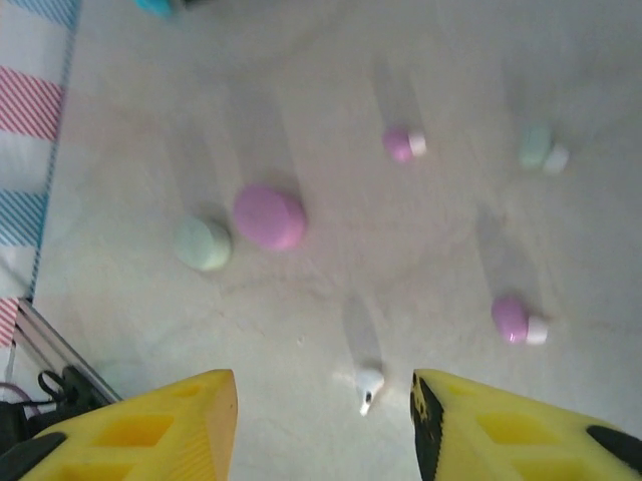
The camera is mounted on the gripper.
farther one between the point at 209,433 and the table at 451,210 = The table at 451,210
the loose white earbud at 367,384 z-depth = 24.8 cm
the point at 223,329/the point at 552,150 closer to camera = The point at 552,150
